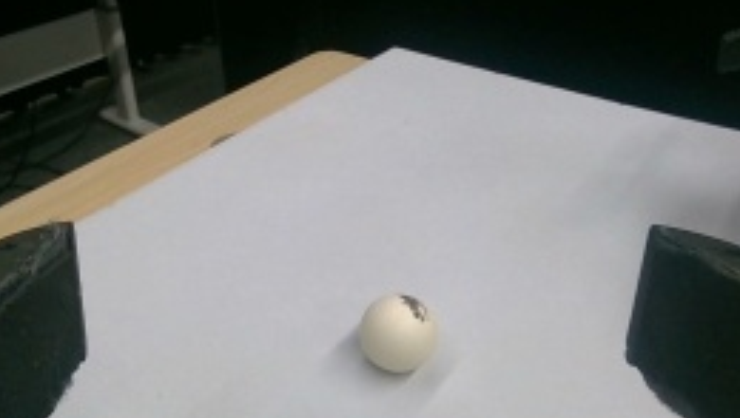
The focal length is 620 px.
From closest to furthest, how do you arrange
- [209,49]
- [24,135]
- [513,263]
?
[513,263] < [24,135] < [209,49]

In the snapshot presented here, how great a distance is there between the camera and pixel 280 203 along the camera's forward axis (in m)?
0.47

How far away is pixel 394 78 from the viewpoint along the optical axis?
662 mm

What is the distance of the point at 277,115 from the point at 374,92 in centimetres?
10.6

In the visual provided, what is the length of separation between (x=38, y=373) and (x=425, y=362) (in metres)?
0.29

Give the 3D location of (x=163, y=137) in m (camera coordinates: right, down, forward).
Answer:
(-0.203, -0.070, 0.590)

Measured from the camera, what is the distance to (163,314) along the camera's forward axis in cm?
36.6

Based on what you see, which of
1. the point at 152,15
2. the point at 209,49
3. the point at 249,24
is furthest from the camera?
the point at 209,49

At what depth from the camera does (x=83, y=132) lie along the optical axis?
201.7cm

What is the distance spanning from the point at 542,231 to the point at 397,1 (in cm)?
76.7

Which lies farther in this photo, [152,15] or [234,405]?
[152,15]

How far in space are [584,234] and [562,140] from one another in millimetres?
135

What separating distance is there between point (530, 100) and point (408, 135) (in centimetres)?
14.1

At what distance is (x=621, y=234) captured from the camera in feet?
1.48

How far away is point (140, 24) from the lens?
2.41 meters

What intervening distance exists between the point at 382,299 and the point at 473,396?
0.07m

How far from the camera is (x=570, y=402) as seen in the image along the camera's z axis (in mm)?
329

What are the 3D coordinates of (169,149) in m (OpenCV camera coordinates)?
(-0.192, -0.057, 0.574)

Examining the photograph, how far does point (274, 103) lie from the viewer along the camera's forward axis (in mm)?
654

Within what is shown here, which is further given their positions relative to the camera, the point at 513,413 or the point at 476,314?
the point at 476,314

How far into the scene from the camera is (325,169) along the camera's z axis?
509 millimetres

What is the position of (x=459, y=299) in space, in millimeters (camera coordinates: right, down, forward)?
(54, 56, 387)
